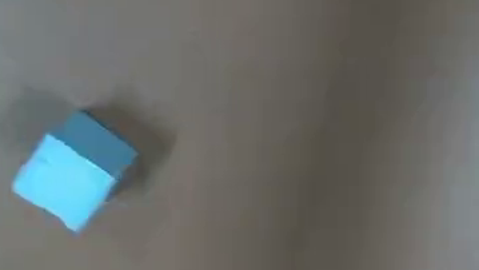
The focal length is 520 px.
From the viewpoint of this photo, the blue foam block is 37 cm away.
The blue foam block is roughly 6 cm across.
